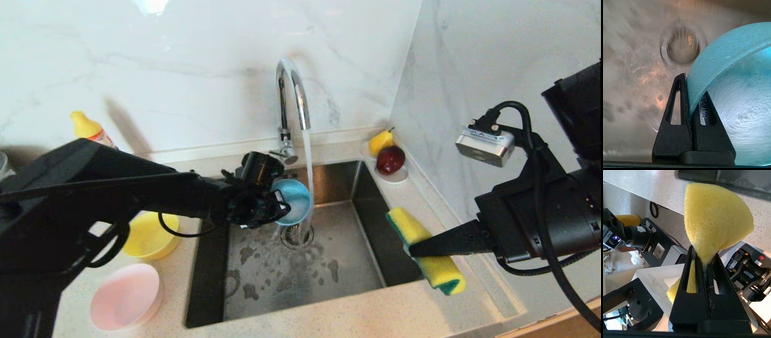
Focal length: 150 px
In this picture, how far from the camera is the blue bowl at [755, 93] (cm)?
17.9 centimetres
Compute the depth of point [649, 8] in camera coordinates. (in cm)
30.5 centimetres
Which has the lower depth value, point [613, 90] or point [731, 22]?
point [613, 90]
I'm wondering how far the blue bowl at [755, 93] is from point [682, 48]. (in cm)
21.1 centimetres
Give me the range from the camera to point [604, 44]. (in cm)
28.9 centimetres
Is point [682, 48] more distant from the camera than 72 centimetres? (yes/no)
no
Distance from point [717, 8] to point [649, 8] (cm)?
15.1 centimetres
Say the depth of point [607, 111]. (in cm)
31.6 centimetres
